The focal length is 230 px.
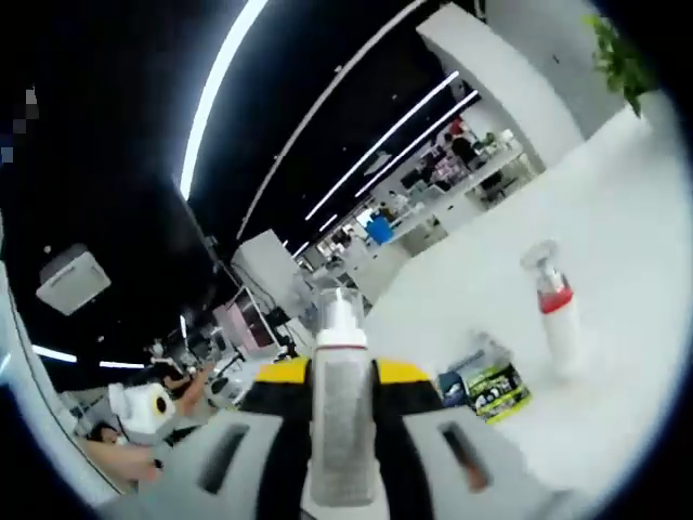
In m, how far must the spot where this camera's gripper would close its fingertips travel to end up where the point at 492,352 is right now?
0.25

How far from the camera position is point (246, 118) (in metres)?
1.99

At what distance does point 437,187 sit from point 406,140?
3.00 m

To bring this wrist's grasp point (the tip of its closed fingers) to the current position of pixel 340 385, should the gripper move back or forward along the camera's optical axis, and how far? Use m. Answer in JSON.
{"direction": "back", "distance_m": 0.037}

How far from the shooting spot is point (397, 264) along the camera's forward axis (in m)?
2.84

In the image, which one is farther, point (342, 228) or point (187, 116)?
point (342, 228)

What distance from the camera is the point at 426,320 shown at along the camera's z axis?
1.767 ft

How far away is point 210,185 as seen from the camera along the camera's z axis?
8.614ft

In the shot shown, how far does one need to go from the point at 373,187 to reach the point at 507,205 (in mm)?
5588

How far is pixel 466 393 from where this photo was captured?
0.800ft

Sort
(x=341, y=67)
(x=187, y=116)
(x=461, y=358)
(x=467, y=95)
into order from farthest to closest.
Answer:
(x=467, y=95), (x=341, y=67), (x=187, y=116), (x=461, y=358)

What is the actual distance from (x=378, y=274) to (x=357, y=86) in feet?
8.84

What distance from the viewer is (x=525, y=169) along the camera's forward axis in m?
2.07

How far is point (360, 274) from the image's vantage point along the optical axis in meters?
3.15

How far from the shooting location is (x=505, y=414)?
0.550ft

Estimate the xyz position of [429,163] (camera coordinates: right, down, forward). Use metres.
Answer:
(1.858, -2.094, 4.406)

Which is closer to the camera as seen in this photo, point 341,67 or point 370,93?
point 341,67

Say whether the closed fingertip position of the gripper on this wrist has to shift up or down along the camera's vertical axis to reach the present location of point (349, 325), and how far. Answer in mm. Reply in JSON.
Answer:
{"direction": "up", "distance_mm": 22}

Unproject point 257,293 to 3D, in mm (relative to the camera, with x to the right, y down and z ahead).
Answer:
(-1982, 780, 4863)

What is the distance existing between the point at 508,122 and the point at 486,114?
3094 mm

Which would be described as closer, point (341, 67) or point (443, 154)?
point (341, 67)

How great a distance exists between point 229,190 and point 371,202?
156.85 inches

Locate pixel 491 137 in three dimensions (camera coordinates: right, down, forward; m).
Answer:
(3.234, -2.685, 3.690)

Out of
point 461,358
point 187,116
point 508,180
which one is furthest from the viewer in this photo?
point 508,180

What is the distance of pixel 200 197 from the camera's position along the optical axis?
2.70 metres

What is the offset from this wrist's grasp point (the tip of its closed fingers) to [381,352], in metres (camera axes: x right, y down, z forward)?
(0.085, 0.187, 0.418)

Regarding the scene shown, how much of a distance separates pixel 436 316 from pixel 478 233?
1.552ft
